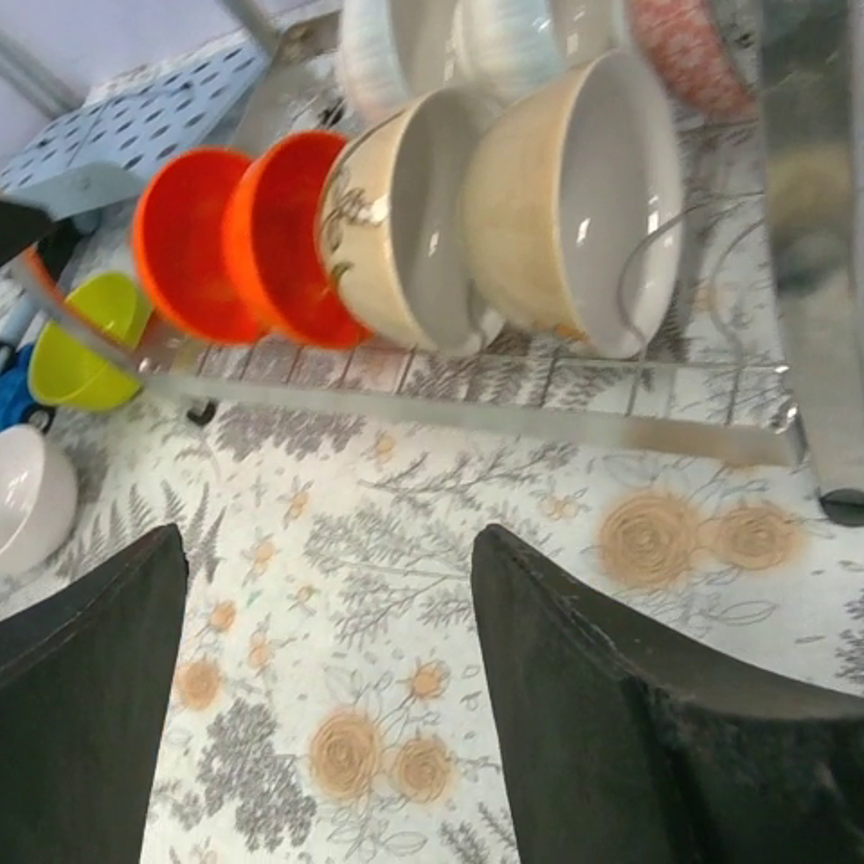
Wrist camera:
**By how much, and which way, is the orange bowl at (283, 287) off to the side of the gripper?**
left 0.022 m

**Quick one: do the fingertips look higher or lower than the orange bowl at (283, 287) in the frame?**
lower

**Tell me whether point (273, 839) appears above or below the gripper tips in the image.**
below

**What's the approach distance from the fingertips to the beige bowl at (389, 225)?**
roughly 0.176 m

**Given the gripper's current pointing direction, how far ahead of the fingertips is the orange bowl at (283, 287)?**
roughly 0.209 m

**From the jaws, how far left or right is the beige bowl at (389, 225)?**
right 0.023 m

